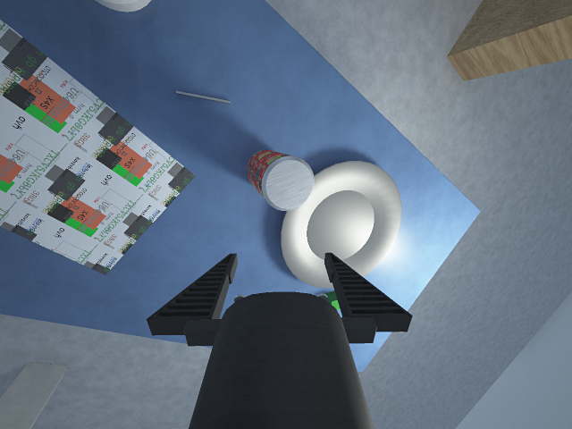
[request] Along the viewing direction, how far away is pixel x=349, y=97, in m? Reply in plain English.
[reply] Along the camera's viewing axis, pixel x=349, y=97 is 0.369m out.
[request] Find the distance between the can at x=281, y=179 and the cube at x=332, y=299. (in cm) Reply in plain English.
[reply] The Euclidean distance from the can at x=281, y=179 to the cube at x=332, y=299 measures 33.9cm.
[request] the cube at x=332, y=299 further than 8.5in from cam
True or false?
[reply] True.
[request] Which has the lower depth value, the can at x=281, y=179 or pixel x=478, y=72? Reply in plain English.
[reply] In the comparison between the can at x=281, y=179 and pixel x=478, y=72, the closer to the camera is the can at x=281, y=179.
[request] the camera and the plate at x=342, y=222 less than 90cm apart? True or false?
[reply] True.
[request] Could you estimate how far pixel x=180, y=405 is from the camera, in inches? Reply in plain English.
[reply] Pixel x=180, y=405 sits 56.2in from the camera.
